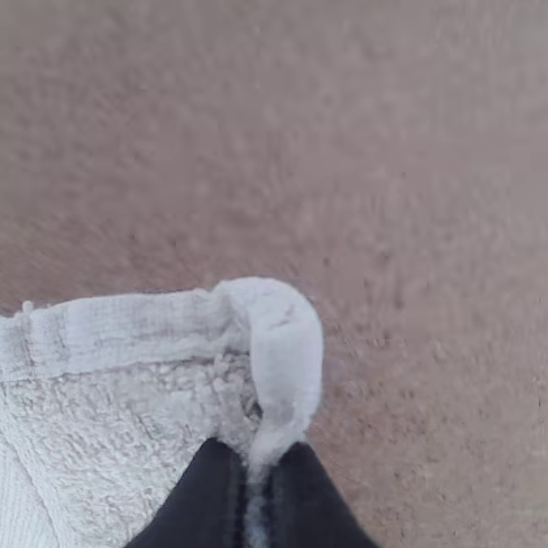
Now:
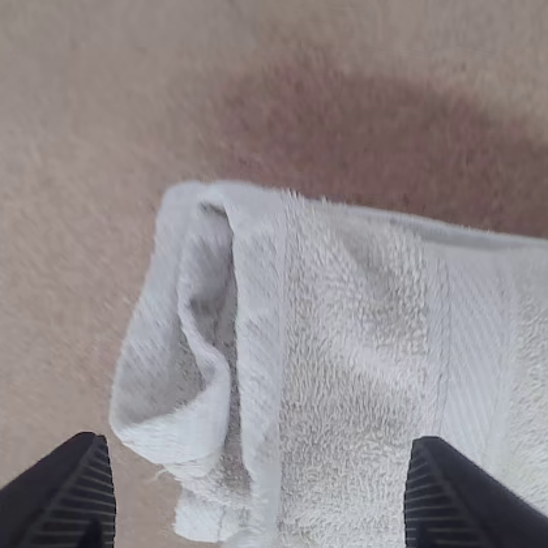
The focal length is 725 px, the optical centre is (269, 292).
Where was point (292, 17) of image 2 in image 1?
out of view
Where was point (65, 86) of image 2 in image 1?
out of view
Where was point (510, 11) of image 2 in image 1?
out of view
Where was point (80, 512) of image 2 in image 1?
on the gripper
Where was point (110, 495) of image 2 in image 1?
on the gripper
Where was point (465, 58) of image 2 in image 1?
out of view
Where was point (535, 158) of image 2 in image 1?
out of view
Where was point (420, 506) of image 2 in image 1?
on the gripper
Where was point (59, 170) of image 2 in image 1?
out of view
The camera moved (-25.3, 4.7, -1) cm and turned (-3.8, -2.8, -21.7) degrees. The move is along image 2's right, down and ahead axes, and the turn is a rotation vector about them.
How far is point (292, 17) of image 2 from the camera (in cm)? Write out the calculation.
Match in image 1: out of view, so can't triangulate
Depth by eye ≈ 21.3 cm
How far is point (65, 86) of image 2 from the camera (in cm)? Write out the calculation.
Match in image 1: out of view, so can't triangulate
Depth by eye ≈ 22.6 cm
